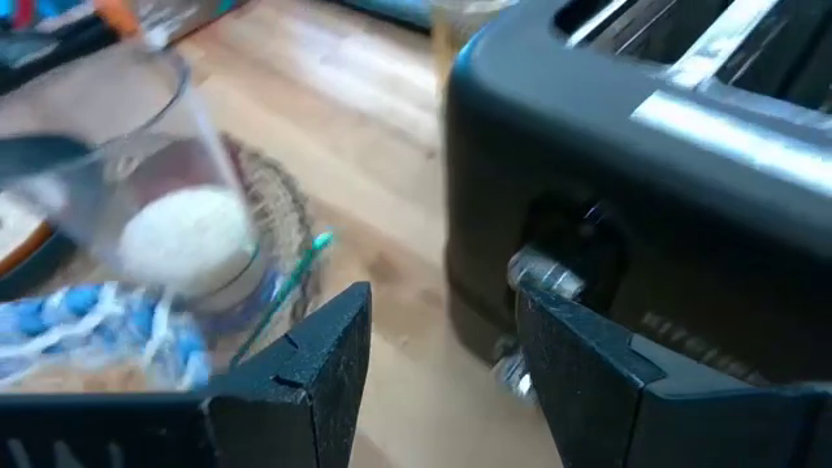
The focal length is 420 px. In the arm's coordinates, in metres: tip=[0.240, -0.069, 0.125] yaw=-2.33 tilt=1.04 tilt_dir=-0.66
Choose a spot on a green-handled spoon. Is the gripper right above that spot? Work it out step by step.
Green-handled spoon: pixel (298, 271)
Where the gripper would land: (477, 432)
Gap right in the picture ~ -0.110 m
Gap up in the picture ~ 0.101 m
Picture right, in the arm's axes = (cos(yaw), sin(yaw)) = (cos(-2.33), sin(-2.33)) = (-0.688, -0.725)
Picture up, in the arm's axes = (-sin(yaw), cos(yaw)) = (0.725, -0.688)
Move = gap right * picture right + gap up * picture up = -0.110 * (-0.688, -0.725) + 0.101 * (0.725, -0.688) = (0.149, 0.010) m
New position = tip + move = (0.240, -0.069) + (0.149, 0.010) = (0.389, -0.059) m
Distance to move = sqrt(0.149**2 + 0.010**2) = 0.149 m
Lined up (within 0.02 m)? 0.149 >= 0.02, so no
